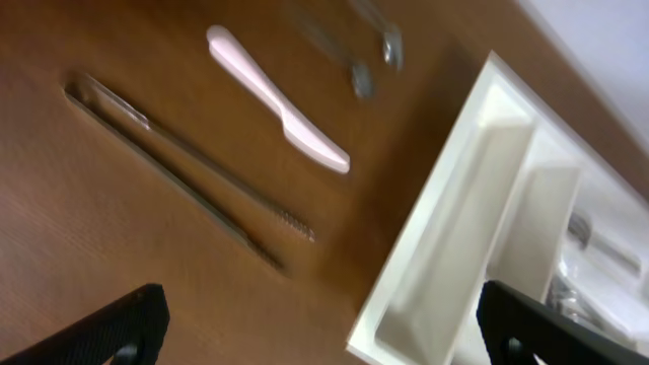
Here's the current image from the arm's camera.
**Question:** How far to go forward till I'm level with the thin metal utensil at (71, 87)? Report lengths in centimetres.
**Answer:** ~19.1 centimetres

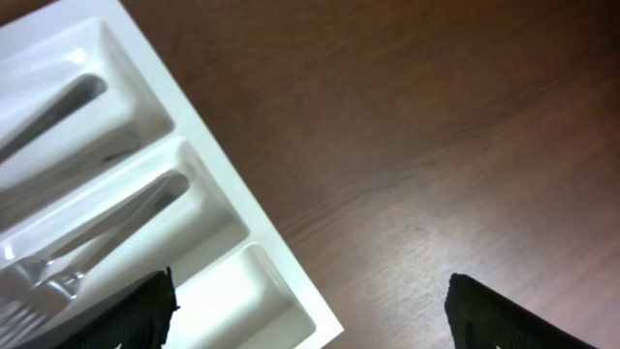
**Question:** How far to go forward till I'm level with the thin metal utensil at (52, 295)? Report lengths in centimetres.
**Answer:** ~12.2 centimetres

